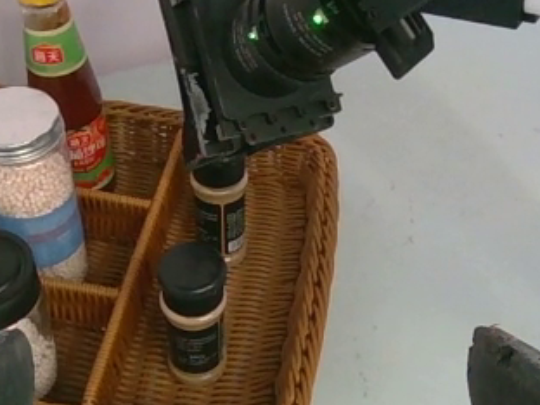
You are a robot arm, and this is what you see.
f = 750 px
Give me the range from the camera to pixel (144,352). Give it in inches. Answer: 20.1
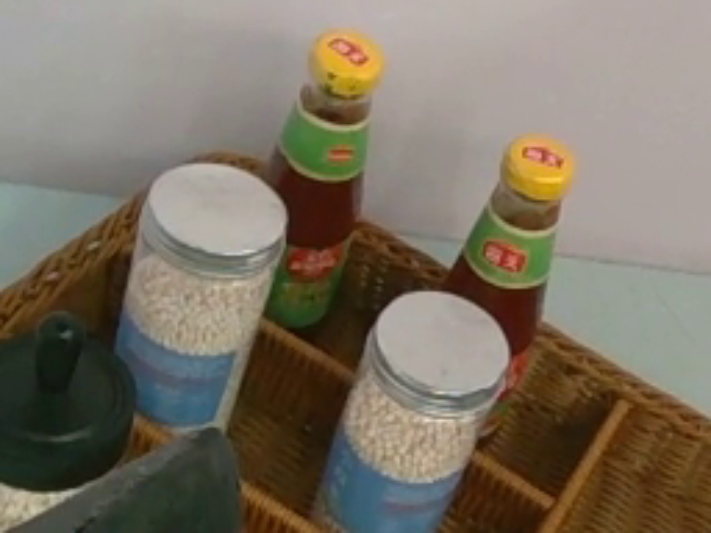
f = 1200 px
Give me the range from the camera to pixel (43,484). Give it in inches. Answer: 18.7
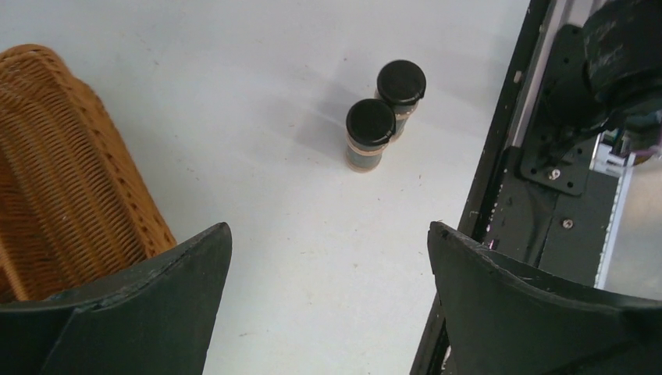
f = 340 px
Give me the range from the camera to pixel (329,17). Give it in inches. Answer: 16.1
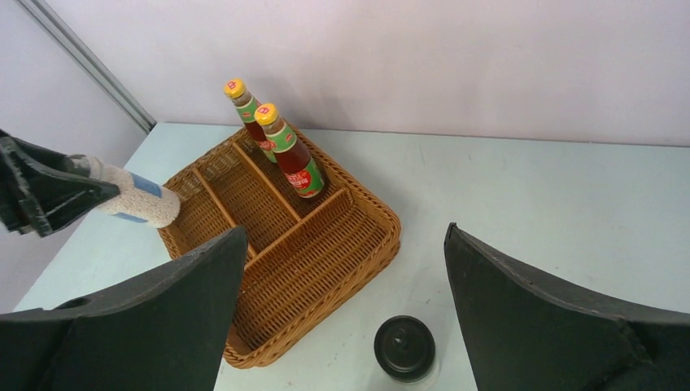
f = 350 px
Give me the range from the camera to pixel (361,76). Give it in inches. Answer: 23.4
